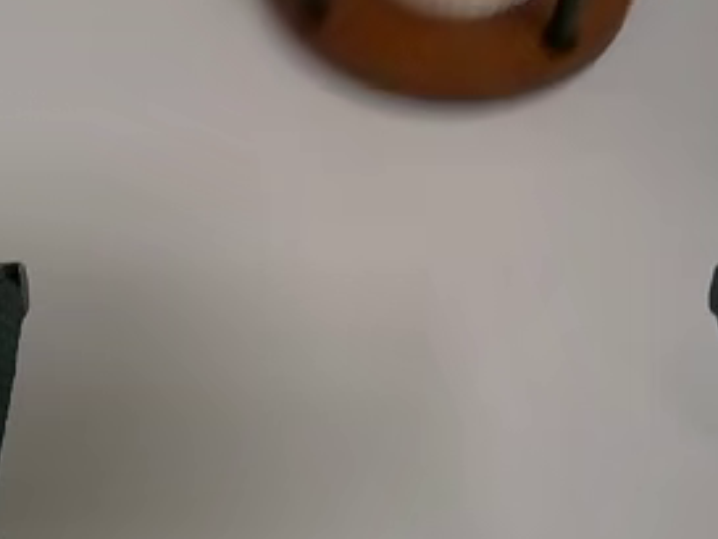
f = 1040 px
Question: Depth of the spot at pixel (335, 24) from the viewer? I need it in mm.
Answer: 263

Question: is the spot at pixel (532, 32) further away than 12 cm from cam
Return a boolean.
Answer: true

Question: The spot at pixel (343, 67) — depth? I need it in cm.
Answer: 25.7

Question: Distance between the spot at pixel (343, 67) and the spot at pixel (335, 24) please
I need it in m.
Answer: 0.014

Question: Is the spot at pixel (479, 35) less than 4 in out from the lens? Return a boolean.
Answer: false

